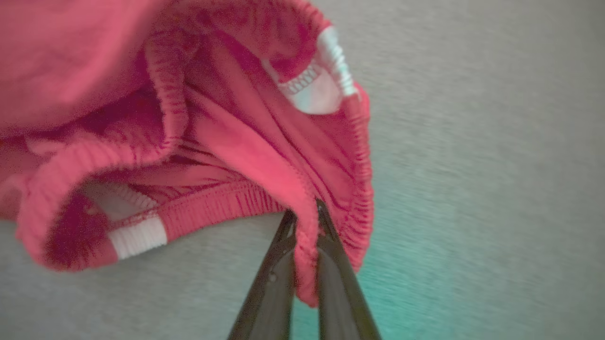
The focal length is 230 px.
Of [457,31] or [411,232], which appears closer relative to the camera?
[411,232]

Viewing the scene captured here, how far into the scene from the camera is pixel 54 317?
0.364 feet

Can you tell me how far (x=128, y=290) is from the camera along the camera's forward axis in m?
0.113

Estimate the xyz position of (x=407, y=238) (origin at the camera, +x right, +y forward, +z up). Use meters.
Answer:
(0.052, 0.117, -0.024)

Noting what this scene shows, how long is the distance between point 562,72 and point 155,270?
0.280 metres

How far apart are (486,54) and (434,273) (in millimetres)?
144

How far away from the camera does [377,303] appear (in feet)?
0.368

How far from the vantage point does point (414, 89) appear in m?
0.134

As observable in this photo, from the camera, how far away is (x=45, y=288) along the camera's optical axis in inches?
4.42

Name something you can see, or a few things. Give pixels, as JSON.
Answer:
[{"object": "garment", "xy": [227, 117]}]

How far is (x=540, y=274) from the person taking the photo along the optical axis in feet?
0.377

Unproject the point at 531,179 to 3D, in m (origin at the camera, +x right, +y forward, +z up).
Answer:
(0.128, 0.126, 0.006)

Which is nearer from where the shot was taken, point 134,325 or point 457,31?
point 134,325

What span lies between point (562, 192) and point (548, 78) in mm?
81

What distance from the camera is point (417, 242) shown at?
116mm

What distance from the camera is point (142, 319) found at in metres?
0.111

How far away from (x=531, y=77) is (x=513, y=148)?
0.060 metres
